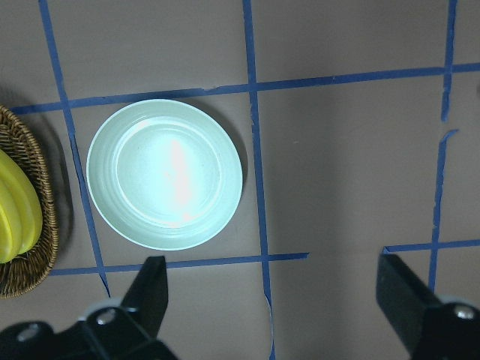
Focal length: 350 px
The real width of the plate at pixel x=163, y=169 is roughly 196 millimetres.
